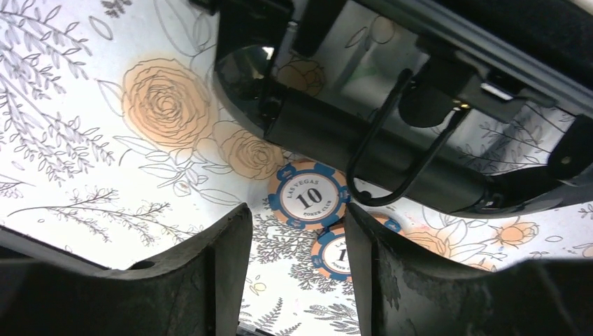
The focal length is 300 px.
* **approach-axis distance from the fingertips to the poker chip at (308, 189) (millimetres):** 6
